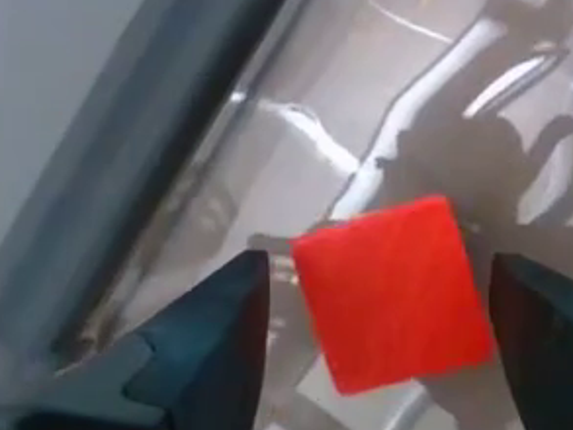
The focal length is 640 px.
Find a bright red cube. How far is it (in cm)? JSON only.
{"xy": [396, 292], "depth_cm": 10.6}
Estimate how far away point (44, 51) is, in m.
0.136
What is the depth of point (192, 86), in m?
0.134
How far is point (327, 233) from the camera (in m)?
0.108
